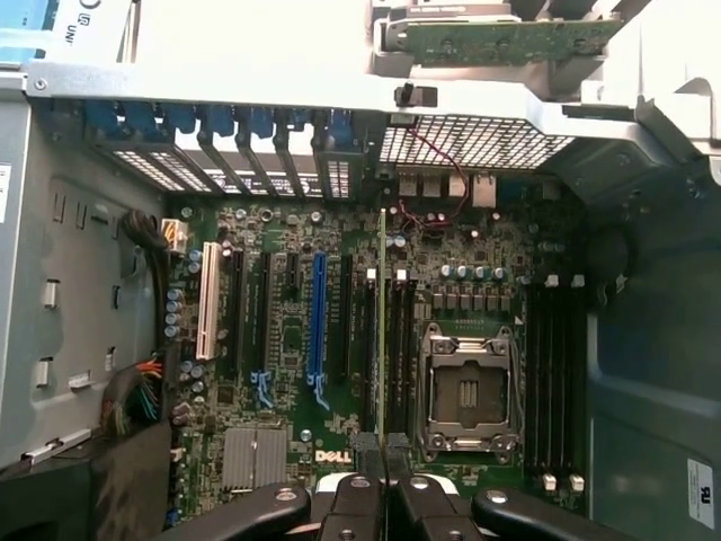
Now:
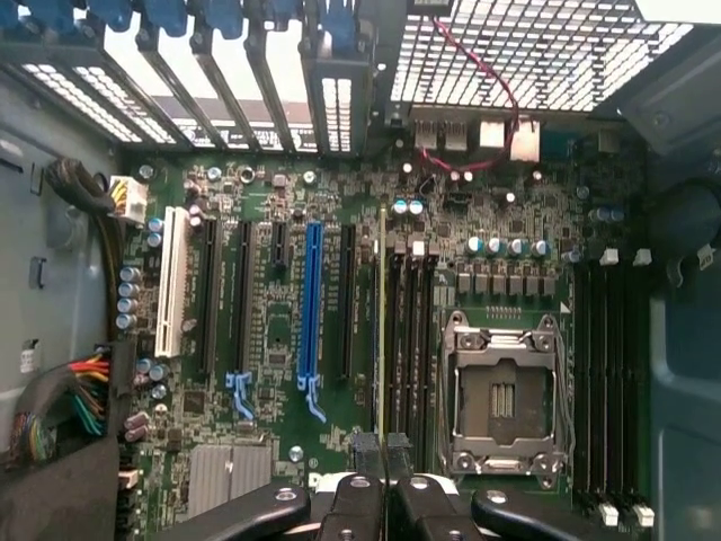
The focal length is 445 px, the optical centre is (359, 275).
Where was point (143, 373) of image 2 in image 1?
[186, 372]
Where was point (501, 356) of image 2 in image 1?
[467, 359]
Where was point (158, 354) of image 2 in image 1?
[198, 357]
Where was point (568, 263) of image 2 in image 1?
[521, 285]
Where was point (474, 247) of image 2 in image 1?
[446, 273]
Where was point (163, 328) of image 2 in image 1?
[203, 337]
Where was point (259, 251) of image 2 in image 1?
[276, 276]
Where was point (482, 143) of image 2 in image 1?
[451, 193]
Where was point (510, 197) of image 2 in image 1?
[474, 233]
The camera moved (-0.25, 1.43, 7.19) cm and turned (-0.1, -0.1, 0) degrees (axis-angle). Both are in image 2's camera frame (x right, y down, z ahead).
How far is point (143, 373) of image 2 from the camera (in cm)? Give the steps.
Match in image 1: (186, 372)
Lens distortion: small
Corrected for the turn = (186, 372) rotated by (0.1, 0.1, 0) degrees = (187, 371)
Shift in x = 187 - 143 = 44 px
Pixels from centre = 187 - 359 = -172 px
Depth = (focal length * move right - pixels from centre * move ahead) / shift = (445 * (-0.25) - (-172) * 7.19) / 44 = (-111.25 - (-1236.68)) / 44 = 1125.43 / 44 = 25.6 cm
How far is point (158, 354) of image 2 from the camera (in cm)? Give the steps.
Match in image 1: (198, 357)
Lens distortion: small
Corrected for the turn = (198, 357) rotated by (0.1, 0.1, 0) degrees = (199, 356)
Shift in x = 199 - 158 = 41 px
Pixels from centre = 199 - 359 = -160 px
Depth = (focal length * move right - pixels from centre * move ahead) / shift = (445 * (-0.25) - (-160) * 7.19) / 41 = (-111.25 - (-1150.4)) / 41 = 1039.15 / 41 = 25.3 cm
